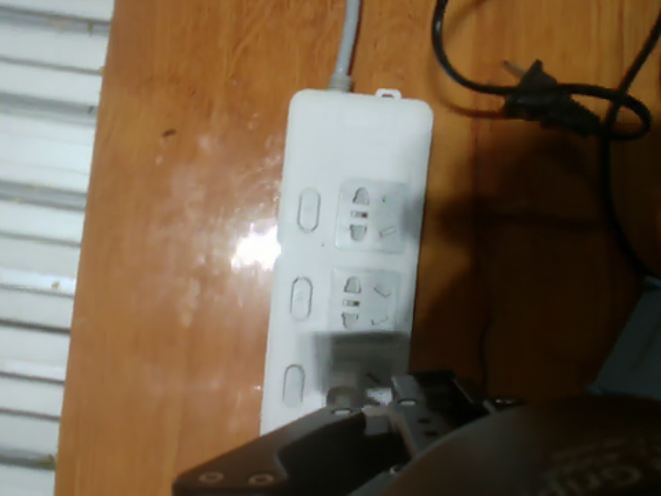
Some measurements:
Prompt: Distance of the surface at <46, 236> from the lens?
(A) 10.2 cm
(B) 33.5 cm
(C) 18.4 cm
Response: B

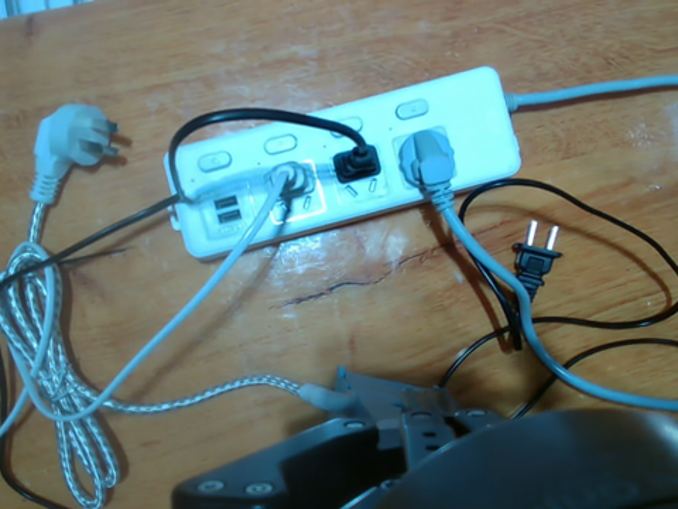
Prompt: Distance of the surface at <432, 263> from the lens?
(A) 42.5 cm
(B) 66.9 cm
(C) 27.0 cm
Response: A

